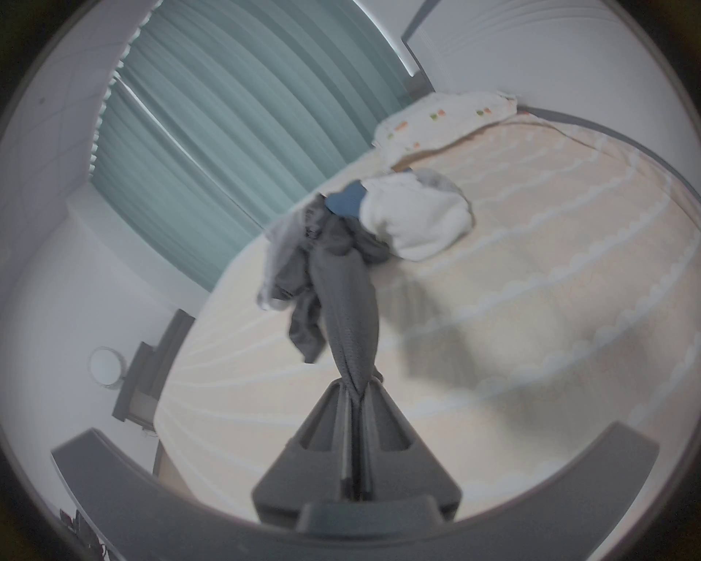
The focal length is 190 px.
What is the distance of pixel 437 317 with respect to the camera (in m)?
0.19

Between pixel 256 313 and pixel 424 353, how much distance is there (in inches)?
17.80

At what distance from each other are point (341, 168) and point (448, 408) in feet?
4.99

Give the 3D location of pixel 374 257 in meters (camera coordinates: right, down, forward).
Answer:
(0.036, -0.035, 0.280)

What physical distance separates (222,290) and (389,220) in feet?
3.80

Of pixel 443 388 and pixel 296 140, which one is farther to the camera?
pixel 296 140

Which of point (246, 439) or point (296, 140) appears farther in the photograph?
point (296, 140)

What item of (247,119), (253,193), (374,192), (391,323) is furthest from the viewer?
(253,193)

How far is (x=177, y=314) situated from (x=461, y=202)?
3079 mm

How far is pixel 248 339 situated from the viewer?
0.42 m

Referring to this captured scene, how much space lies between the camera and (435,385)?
0.15m

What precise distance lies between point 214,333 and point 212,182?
4.776 ft

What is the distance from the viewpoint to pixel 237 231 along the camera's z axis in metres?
1.72

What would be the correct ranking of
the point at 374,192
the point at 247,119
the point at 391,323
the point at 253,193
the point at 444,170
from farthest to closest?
the point at 253,193 → the point at 247,119 → the point at 444,170 → the point at 374,192 → the point at 391,323

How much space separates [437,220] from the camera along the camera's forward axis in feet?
0.74

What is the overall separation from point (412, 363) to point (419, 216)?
0.18 m

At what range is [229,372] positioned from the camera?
385mm

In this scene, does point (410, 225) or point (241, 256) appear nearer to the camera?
point (410, 225)

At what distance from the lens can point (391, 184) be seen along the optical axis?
254mm

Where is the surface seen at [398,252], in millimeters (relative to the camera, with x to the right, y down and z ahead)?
(71, -40, 269)

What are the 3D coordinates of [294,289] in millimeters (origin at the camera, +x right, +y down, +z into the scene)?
(-96, 15, 326)

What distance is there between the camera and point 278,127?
107.1 cm

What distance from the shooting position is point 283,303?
383 mm
